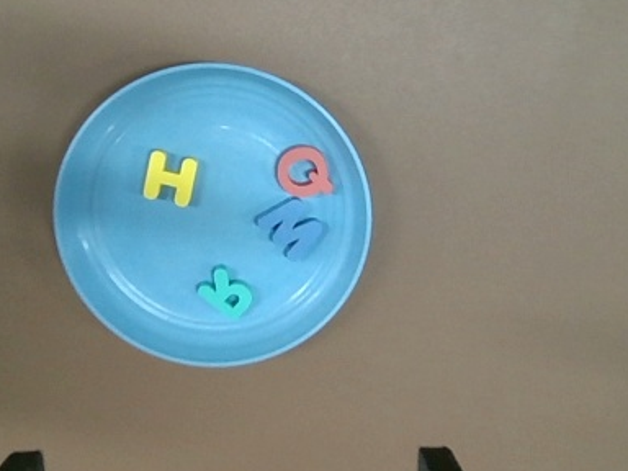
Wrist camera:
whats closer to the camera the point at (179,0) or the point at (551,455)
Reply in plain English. The point at (179,0) is nearer the lens.
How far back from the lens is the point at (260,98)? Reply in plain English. Approximately 0.385 meters.
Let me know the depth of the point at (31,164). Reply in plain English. I'd estimate 0.392 meters.
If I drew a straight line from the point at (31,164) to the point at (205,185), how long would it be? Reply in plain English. The distance is about 0.111 meters.
